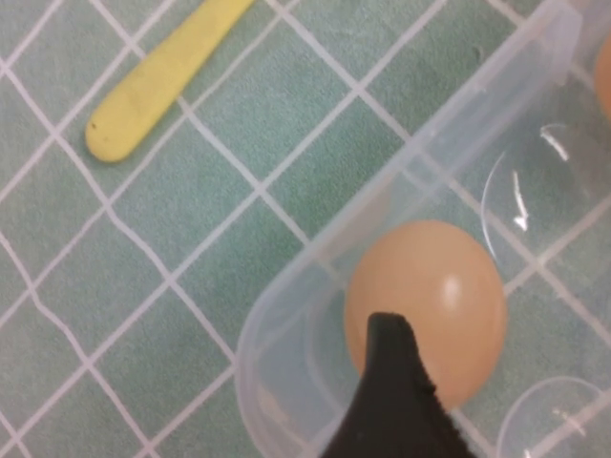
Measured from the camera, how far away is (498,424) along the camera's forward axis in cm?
17.5

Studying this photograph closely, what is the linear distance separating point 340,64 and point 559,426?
0.134 m

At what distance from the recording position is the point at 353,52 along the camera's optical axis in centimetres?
19.9

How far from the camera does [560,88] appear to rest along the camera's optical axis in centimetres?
17.3

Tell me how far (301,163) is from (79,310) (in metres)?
0.111

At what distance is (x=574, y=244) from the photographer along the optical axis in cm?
17.1

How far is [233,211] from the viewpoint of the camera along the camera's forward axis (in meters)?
0.213

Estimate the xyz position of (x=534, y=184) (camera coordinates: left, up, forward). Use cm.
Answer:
(-6.8, 1.5, 17.6)

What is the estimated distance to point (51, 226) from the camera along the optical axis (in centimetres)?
24.5

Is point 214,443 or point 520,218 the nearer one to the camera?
point 520,218

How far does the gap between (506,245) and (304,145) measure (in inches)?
2.98

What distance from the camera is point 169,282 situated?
222 mm

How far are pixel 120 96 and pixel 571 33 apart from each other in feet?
0.522

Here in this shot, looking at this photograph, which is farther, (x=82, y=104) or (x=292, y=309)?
(x=82, y=104)

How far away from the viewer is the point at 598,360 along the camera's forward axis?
0.557 feet

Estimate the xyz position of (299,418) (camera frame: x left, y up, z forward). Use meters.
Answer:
(0.003, -0.064, 0.202)

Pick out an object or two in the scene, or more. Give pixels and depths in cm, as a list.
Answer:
- egg (435, 305): 14.1 cm
